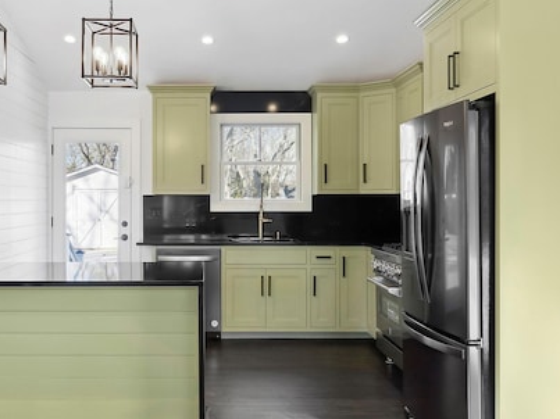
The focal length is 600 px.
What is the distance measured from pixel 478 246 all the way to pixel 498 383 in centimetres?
65

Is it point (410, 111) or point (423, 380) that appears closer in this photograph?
point (423, 380)

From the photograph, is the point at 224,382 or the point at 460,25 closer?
the point at 460,25

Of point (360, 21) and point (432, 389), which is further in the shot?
point (360, 21)

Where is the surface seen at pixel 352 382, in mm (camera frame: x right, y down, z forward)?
(513, 1249, 4411)

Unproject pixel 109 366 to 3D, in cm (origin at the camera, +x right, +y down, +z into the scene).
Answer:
(-93, 86, 318)

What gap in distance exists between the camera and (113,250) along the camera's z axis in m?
6.01

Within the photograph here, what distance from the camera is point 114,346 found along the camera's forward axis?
10.4ft

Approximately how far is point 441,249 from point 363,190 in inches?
114

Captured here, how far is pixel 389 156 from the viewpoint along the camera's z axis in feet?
19.4

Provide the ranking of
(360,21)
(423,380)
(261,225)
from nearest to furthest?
(423,380) → (360,21) → (261,225)

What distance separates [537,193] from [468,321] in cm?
68

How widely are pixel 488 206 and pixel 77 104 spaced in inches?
174

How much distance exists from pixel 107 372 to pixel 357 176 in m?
3.57

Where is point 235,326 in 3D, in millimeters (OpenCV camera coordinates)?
(-427, 1117, 5689)

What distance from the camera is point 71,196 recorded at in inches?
233

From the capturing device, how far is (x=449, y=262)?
10.1ft

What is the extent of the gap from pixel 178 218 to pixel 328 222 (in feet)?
5.11

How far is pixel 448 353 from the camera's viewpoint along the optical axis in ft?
10.1

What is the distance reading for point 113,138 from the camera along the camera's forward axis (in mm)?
6020

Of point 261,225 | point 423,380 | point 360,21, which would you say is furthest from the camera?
point 261,225

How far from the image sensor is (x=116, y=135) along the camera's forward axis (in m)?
6.02

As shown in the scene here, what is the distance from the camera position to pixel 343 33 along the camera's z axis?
529cm
